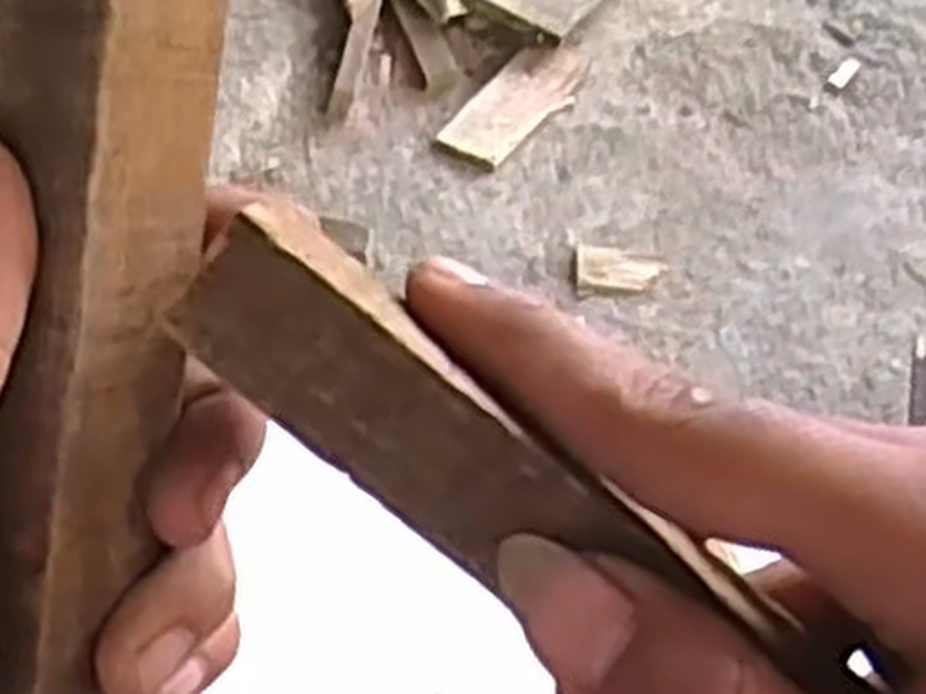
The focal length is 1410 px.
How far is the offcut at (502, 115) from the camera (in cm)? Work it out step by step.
Opposite edges: (460, 158), (574, 47)
Real size ≈ 14.4 cm
Apparent size = sqrt((574 - 460)^2 + (158 - 47)^2) = 159 px
Depth = focal length * real size / apparent size = 1410 * 14.4 / 159 = 127.7 cm
